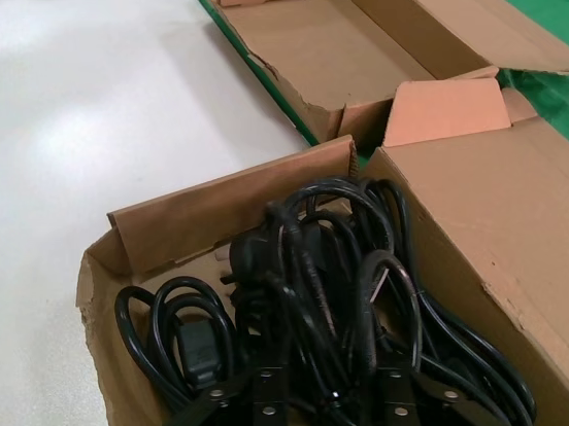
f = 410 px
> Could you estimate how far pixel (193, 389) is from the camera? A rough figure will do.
About 0.22 m.
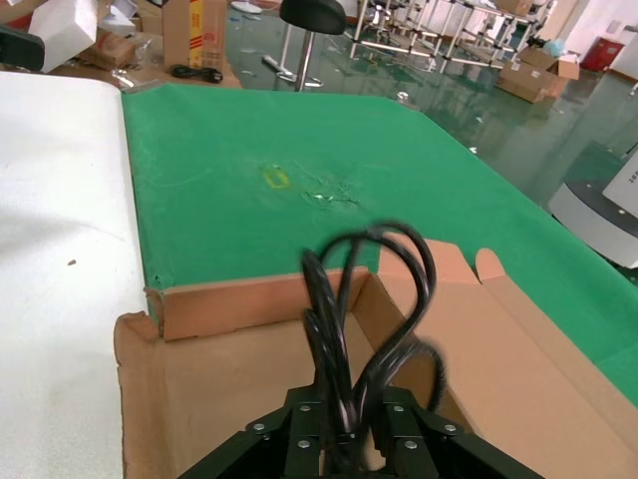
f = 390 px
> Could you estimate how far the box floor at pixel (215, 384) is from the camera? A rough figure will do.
About 0.29 m.
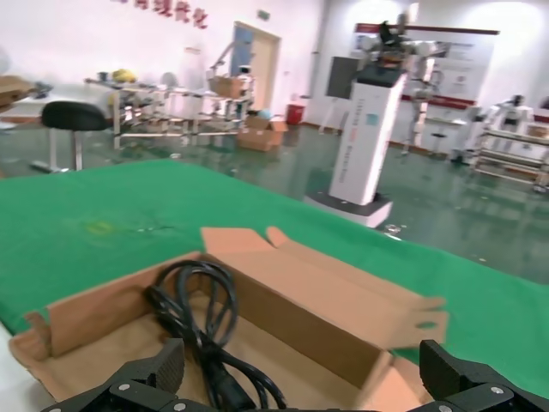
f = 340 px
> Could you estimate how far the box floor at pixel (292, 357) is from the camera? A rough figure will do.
About 0.34 m.
